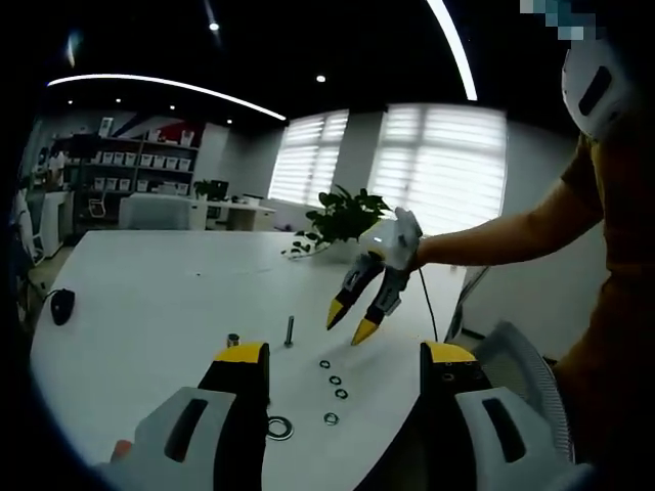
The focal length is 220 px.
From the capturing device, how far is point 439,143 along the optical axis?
2183 millimetres

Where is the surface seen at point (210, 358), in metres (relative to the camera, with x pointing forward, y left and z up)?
(0.259, 0.194, -0.164)

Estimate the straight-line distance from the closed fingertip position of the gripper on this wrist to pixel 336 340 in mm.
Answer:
317

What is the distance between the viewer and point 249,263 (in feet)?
2.407

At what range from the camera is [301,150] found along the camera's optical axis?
372.8 centimetres

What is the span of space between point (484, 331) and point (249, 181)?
5341mm

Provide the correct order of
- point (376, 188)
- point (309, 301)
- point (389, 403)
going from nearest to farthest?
point (389, 403)
point (309, 301)
point (376, 188)

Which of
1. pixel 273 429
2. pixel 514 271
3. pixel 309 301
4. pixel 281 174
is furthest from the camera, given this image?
pixel 281 174

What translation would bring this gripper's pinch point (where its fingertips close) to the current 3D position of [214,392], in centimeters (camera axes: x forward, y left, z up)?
(-5.8, 4.9, 0.6)

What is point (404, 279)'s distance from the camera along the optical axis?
0.305m

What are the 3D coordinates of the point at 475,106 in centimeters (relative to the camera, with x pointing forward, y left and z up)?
(181.1, -168.7, 176.7)

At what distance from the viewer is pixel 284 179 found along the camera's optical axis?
158.59 inches

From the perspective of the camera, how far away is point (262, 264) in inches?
29.82

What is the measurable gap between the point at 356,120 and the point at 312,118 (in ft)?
3.783

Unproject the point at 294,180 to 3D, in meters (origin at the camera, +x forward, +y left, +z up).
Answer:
(3.838, 0.810, 1.314)

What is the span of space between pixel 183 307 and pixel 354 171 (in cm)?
290.6

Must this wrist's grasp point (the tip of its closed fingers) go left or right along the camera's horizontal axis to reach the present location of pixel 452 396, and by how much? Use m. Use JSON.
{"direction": "right", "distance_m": 0.038}

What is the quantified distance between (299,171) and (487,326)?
12.411 feet

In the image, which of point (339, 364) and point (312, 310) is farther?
point (312, 310)

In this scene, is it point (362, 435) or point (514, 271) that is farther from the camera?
point (514, 271)

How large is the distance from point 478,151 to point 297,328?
2.578 meters

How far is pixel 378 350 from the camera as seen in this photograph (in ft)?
1.306

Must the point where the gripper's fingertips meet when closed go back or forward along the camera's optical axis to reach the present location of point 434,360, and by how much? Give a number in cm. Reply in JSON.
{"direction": "back", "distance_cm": 3.1}

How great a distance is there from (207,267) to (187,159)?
4812 millimetres

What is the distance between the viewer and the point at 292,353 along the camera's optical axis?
336mm

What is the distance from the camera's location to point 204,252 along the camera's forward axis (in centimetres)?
71.9

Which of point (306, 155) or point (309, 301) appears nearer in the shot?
point (309, 301)
